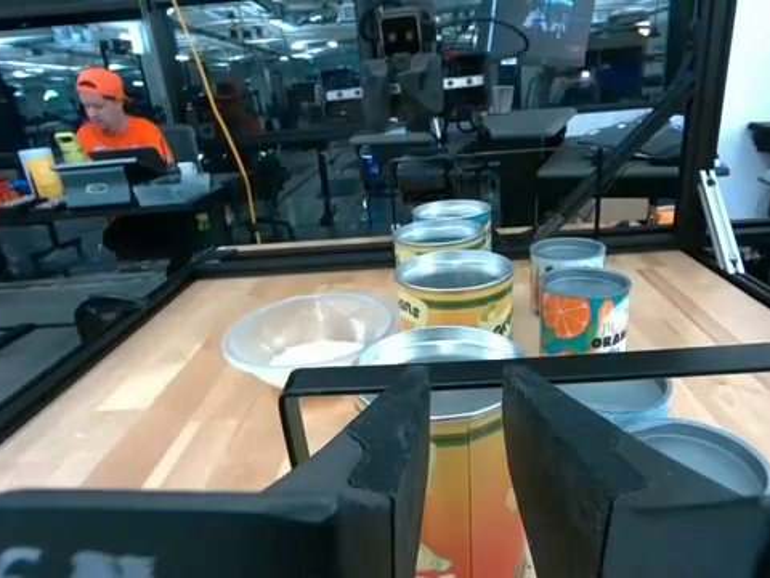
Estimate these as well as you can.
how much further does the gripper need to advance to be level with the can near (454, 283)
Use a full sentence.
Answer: The gripper's remaining advance to be level with the can near (454, 283) is 18cm.
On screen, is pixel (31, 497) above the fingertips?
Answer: No.
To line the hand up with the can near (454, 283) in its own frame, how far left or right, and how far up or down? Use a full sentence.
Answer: The alignment correction needed for the can near (454, 283) in the tool frame is 1cm to the right and 4cm down.
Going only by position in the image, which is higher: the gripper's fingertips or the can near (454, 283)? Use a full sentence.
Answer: The can near (454, 283) is higher in the image.
